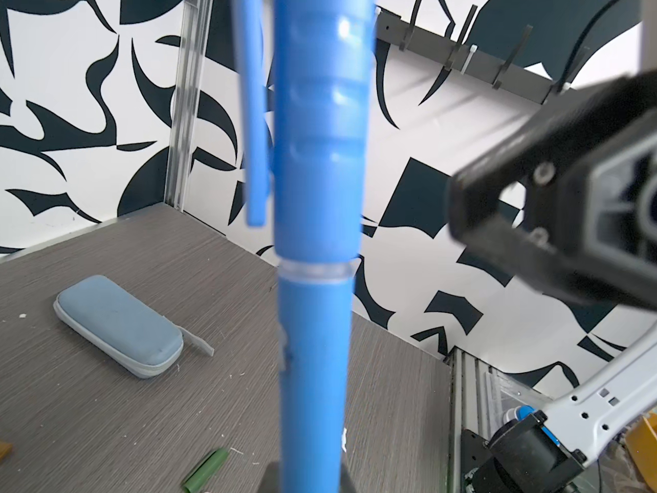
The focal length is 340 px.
Prompt: How long does the pale blue oblong zip case at (97, 308) measure from end to end? Round it. Reply in plain English.
Response: Probably 7 inches.

Prompt: the pale blue oblong zip case at (97, 308) how wide
Round it. Reply in plain English.
Response: Maybe 3 inches.

